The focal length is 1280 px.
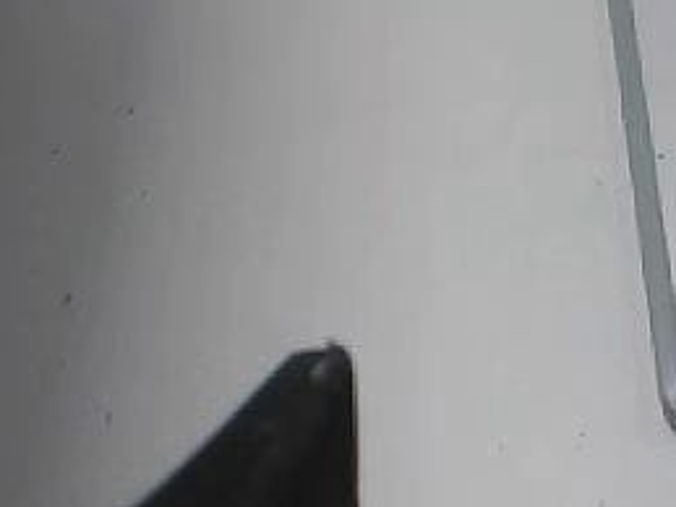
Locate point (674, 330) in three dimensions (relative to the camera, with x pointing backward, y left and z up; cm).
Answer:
(-35.8, -9.5, -2.3)

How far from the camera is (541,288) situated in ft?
1.252

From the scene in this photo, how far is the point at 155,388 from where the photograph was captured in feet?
1.291

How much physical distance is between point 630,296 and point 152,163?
0.548 ft

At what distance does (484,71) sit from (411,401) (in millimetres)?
122

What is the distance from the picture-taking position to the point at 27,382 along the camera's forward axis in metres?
0.405

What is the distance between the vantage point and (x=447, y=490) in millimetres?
355

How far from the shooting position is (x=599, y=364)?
364 mm

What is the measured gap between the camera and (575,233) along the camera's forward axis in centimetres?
38.9

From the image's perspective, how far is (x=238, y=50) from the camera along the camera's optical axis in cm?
46.1

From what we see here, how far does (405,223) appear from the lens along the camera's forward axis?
15.95 inches

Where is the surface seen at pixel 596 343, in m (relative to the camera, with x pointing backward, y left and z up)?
(-0.368, -0.074, -0.026)

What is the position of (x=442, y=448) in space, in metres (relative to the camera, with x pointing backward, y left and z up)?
(-0.362, -0.029, -0.053)

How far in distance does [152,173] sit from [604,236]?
0.152m

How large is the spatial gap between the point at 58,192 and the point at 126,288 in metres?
0.049

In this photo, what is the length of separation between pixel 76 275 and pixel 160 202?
0.034m

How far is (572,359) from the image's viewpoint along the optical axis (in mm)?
367
